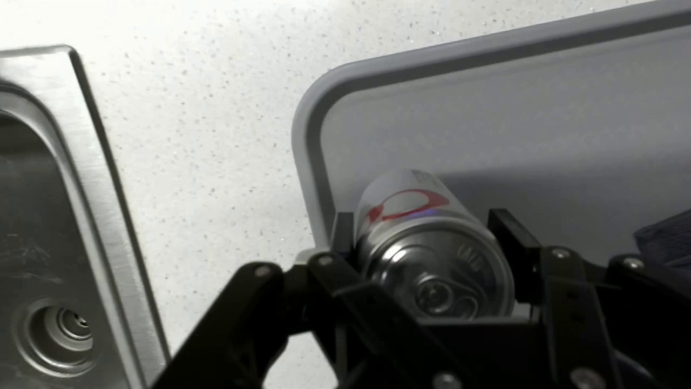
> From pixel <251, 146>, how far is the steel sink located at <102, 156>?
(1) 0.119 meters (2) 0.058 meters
1
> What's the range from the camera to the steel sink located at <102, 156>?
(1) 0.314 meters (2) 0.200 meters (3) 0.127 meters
1
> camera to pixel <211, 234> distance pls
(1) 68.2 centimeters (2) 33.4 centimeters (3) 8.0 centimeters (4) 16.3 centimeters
2
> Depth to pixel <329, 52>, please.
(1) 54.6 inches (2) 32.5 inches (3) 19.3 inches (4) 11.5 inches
4
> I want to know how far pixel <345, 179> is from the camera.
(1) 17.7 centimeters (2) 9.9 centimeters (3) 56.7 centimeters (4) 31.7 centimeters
4
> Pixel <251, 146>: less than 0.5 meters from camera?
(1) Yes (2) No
1
